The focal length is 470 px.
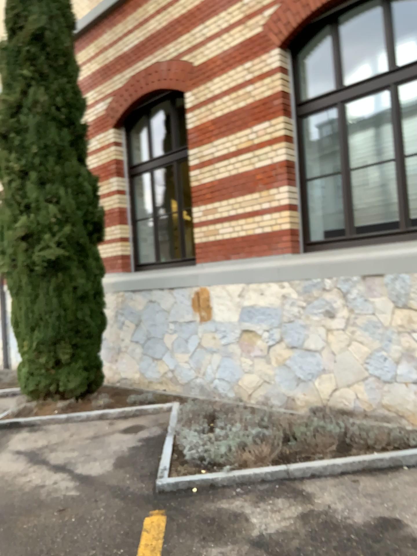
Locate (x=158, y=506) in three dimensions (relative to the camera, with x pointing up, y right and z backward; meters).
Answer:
(-1.64, -0.34, -3.28)

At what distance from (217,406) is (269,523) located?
1.81 m

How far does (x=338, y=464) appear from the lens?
3.56 m

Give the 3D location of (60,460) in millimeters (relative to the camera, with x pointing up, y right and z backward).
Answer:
(-1770, -1378, -4395)

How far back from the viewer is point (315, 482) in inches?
134

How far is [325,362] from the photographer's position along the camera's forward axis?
4867 millimetres

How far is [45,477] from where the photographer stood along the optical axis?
4004 millimetres

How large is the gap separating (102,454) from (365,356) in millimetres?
2700

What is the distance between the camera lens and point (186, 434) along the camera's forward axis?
4.14m

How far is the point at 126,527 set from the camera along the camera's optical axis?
9.94 ft

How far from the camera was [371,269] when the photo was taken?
453 cm

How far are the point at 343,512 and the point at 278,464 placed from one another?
30.2 inches

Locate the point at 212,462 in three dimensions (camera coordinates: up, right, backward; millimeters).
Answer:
(-1505, 42, -3695)

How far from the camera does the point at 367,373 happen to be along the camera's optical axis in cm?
456

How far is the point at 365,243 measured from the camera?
197 inches
